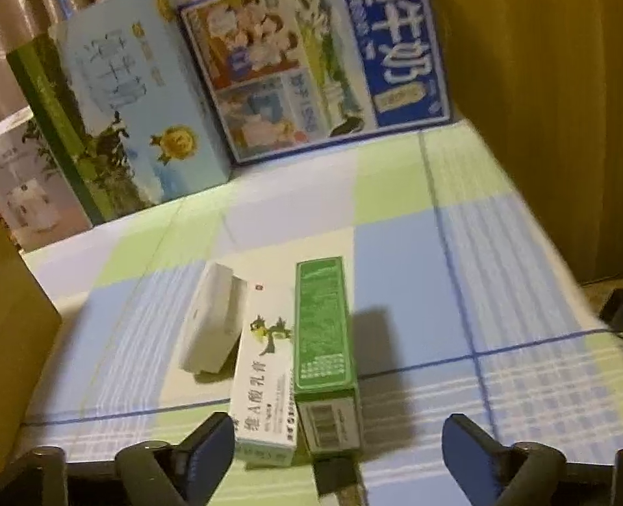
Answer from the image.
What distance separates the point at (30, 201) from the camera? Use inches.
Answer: 23.1
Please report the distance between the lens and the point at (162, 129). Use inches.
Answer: 21.5
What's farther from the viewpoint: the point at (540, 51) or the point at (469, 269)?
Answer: point at (540, 51)
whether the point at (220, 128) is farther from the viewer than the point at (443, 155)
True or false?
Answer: True.
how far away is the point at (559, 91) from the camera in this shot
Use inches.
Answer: 24.6
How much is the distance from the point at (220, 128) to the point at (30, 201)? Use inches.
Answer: 11.1
